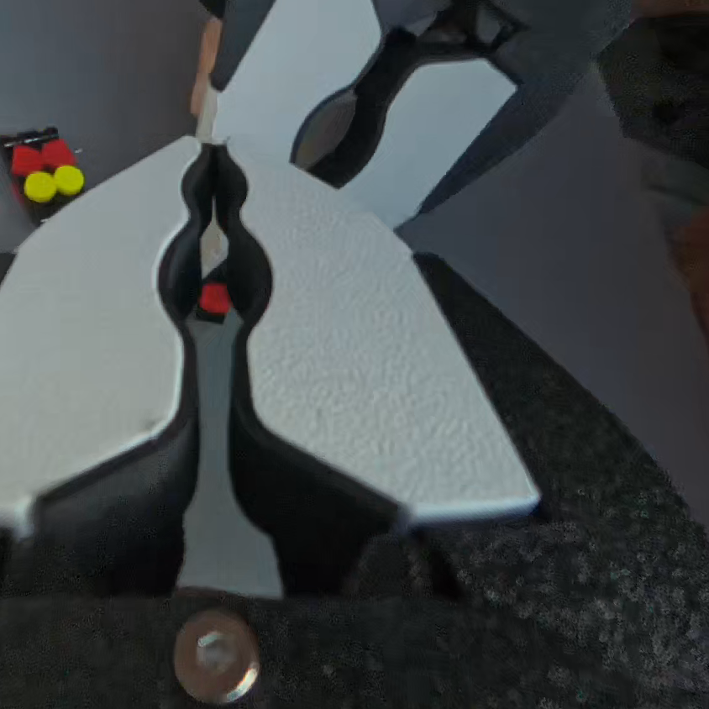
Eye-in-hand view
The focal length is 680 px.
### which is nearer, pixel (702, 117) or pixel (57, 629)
pixel (57, 629)

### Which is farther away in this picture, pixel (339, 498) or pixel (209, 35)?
pixel (209, 35)

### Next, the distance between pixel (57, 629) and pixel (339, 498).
0.028 m

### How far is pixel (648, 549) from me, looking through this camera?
0.072 m

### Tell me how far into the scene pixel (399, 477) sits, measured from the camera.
0.073 m

